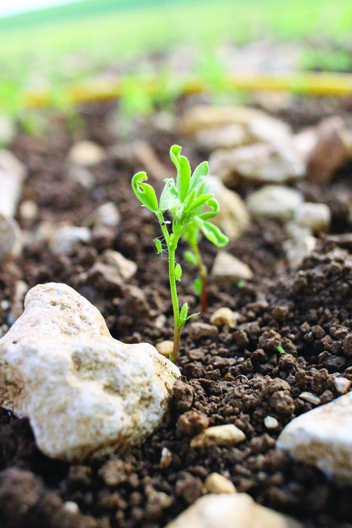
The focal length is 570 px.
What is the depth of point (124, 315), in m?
0.24
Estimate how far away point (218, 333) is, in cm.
23.6
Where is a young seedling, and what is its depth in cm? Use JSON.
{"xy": [183, 220], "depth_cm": 19.7}
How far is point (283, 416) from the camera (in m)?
0.19
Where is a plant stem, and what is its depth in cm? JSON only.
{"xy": [202, 276], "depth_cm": 24.5}
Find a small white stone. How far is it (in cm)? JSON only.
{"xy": [274, 202], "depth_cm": 31.3}
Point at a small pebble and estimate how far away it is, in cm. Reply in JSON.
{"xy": [218, 436], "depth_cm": 18.6}
